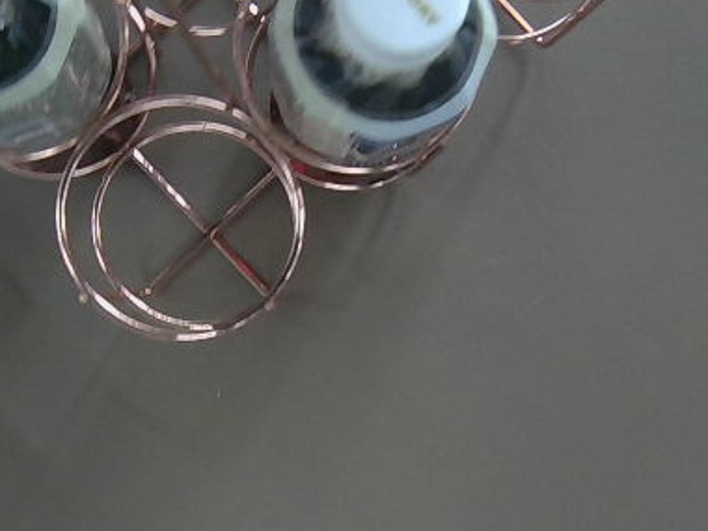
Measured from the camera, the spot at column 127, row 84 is 42 cm away.
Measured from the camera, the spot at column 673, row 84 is 44 cm away.
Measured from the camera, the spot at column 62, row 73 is 28 cm away.
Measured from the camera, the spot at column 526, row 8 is 44 cm away.
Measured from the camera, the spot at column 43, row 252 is 42 cm away.
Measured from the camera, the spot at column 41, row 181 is 42 cm away.
